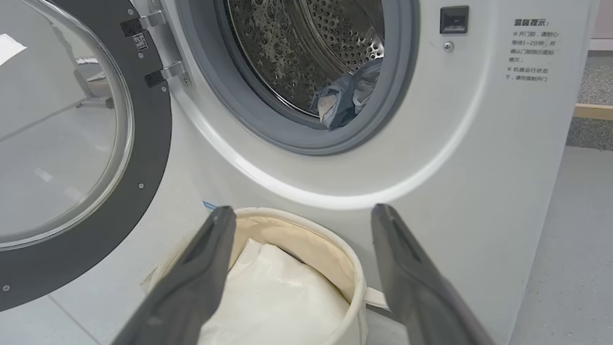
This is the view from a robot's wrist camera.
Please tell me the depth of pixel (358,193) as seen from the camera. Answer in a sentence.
Pixel (358,193) sits 48.4cm from the camera.
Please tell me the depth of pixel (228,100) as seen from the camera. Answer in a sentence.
Pixel (228,100) sits 52.8cm from the camera.
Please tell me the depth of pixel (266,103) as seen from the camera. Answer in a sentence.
Pixel (266,103) sits 55.2cm from the camera.
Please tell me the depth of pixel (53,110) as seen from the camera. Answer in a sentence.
Pixel (53,110) sits 43.0cm from the camera.
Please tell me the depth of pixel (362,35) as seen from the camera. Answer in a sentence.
Pixel (362,35) sits 70.2cm from the camera.
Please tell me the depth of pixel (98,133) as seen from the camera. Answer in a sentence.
Pixel (98,133) sits 47.5cm from the camera.
